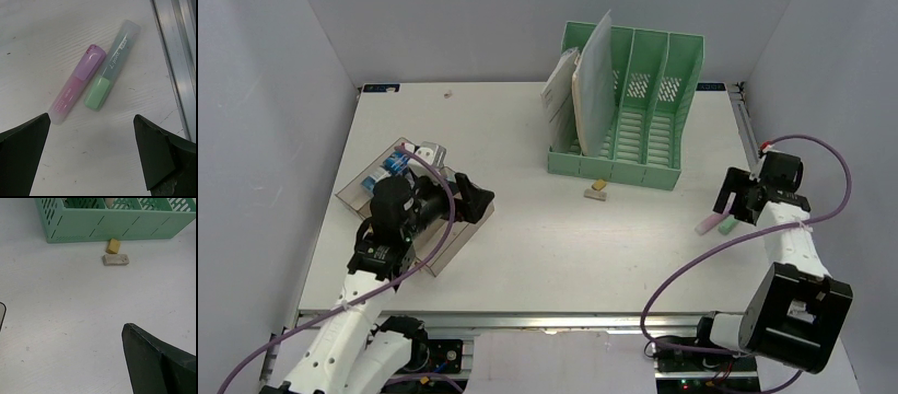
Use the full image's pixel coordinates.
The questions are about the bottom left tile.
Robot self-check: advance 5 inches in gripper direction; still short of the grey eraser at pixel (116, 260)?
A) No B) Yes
B)
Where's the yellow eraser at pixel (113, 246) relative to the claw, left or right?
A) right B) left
A)
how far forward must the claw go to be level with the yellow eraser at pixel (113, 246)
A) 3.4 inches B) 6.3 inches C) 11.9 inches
C)
